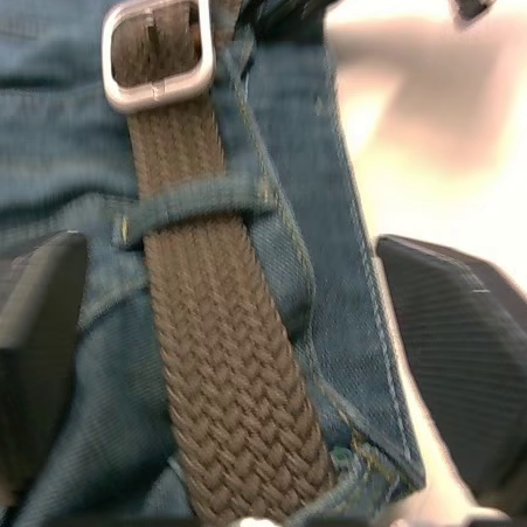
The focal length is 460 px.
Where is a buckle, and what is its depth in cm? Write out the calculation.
Position in the image: (191, 83)
Opposite edges: (102, 50), (210, 42)
Span in pixels = √((210 - 102)² + (50 - 42)²) = 108 px
True span ≈ 4.5 cm
Distance = focal length · true span / span in pixels = 460 · 4.5 / 108 = 19.2 cm
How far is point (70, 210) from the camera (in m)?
0.181
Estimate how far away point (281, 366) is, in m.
0.121
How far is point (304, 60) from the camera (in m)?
0.219
